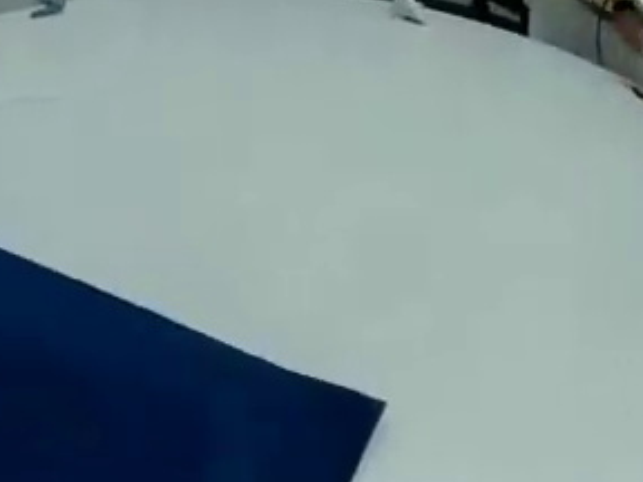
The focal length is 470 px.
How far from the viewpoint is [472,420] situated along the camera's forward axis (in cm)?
16.0

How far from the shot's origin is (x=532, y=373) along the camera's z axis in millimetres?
184

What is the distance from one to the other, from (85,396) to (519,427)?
0.158m

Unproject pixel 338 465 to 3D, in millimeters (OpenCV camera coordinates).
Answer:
(7, 67, 131)

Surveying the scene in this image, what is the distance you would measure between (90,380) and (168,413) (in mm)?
32

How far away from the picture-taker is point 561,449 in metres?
0.154

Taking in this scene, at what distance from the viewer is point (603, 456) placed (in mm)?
153

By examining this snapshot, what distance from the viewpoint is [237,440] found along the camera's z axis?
12.9 cm

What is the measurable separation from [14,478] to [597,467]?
0.212 m

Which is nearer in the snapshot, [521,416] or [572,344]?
[521,416]

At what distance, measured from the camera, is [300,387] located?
147 millimetres

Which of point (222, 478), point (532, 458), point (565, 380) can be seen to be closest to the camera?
point (222, 478)

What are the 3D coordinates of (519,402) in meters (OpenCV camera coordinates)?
(0.081, 0.059, 0.170)

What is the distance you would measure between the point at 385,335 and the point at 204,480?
97 millimetres

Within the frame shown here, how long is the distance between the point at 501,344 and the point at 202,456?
0.136m

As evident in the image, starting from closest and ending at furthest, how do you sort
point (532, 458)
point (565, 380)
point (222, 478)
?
point (222, 478) < point (532, 458) < point (565, 380)

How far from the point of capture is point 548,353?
195 mm

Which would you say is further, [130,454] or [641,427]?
[641,427]

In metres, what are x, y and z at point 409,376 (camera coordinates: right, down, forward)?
(0.035, 0.050, 0.174)

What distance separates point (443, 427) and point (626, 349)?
130mm

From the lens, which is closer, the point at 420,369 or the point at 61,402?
the point at 61,402

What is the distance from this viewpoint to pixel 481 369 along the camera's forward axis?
18.2 centimetres

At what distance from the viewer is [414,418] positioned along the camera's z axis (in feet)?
0.517
